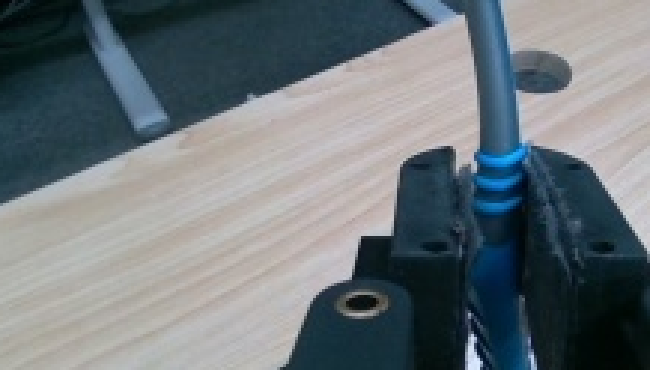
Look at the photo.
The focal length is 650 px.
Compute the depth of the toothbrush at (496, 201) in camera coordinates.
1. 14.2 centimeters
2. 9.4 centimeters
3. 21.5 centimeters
2
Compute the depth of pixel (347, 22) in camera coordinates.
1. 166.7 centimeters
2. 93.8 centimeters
1
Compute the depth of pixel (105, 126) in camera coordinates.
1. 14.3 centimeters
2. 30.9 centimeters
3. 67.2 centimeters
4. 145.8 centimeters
4
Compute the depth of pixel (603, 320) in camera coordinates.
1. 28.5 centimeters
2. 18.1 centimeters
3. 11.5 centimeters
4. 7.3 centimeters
4
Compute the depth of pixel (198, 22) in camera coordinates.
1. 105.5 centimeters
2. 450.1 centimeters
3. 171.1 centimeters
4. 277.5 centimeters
3
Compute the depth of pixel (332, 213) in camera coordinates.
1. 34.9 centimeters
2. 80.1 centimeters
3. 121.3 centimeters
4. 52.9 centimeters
1
